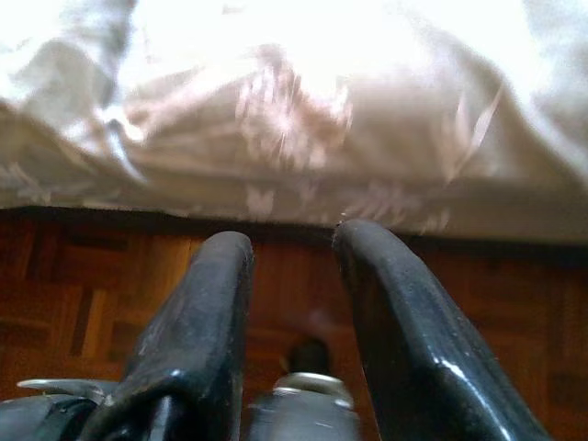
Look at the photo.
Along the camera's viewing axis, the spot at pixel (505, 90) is 0.275 m out.
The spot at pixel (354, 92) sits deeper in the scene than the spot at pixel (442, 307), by 0.227 m.
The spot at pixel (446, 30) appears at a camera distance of 0.280 m.
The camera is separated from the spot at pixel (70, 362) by 0.744 m.
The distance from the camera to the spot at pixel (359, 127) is 0.296 m.
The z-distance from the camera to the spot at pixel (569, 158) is 0.283 m.
